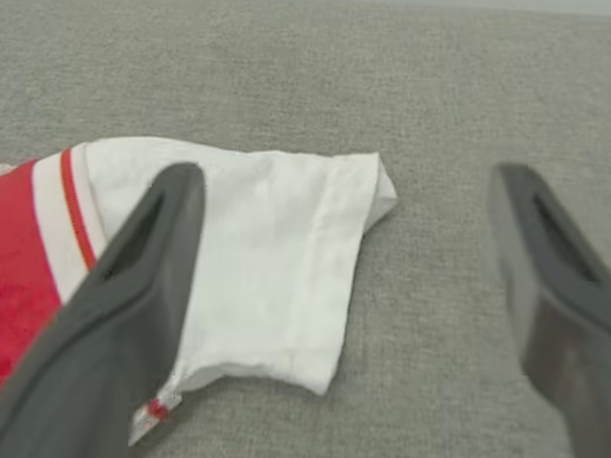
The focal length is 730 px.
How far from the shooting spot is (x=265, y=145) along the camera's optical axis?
0.995 feet

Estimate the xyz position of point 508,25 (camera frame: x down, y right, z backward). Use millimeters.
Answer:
(-116, 116, -394)

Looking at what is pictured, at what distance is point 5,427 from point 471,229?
22.4cm

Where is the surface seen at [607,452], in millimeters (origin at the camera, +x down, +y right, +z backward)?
(22, 30, -72)

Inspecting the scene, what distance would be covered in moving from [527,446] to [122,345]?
169 millimetres

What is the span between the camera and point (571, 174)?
0.973ft

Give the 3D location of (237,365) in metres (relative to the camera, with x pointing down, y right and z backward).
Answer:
(0.041, -0.020, -0.226)

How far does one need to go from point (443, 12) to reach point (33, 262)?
0.911 ft

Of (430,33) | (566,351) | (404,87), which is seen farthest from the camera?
(430,33)

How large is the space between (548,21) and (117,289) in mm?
376

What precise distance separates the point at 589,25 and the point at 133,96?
0.26 metres

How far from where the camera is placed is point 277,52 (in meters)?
0.36

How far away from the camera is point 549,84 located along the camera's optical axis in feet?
1.12

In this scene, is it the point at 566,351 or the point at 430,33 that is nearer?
the point at 566,351

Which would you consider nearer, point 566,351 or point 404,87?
point 566,351

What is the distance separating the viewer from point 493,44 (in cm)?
37.2

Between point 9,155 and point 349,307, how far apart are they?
0.15 m

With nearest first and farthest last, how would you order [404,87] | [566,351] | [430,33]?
[566,351]
[404,87]
[430,33]

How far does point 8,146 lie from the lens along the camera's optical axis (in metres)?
0.30

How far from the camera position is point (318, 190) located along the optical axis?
0.26 m

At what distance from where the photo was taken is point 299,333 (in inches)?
9.21

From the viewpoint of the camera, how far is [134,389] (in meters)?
0.08
